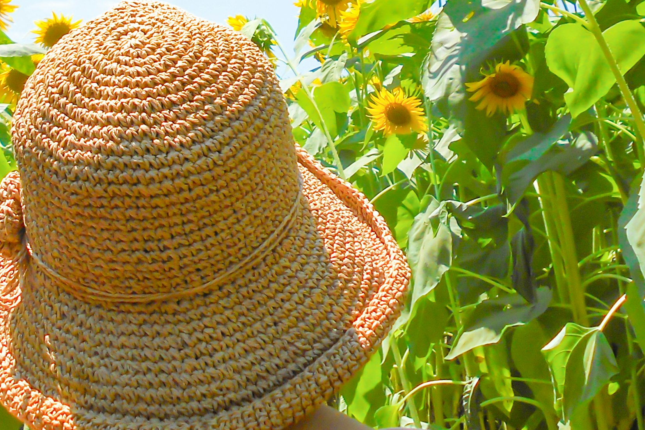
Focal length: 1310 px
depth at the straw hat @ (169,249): 0.812m
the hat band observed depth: 0.825m
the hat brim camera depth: 0.822m
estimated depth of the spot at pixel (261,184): 0.831m
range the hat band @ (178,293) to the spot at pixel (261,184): 0.086m
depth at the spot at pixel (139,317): 0.835m
